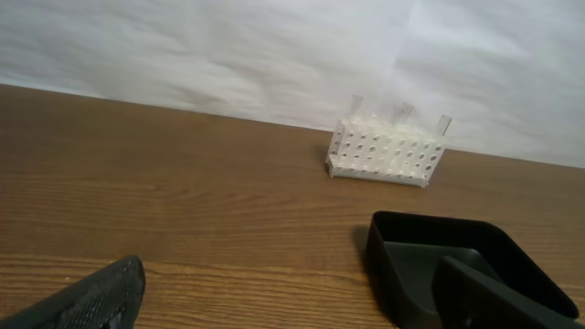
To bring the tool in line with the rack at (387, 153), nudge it right.
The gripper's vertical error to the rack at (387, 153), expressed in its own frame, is 4.7 inches down.
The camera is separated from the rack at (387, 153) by 18.8 inches.
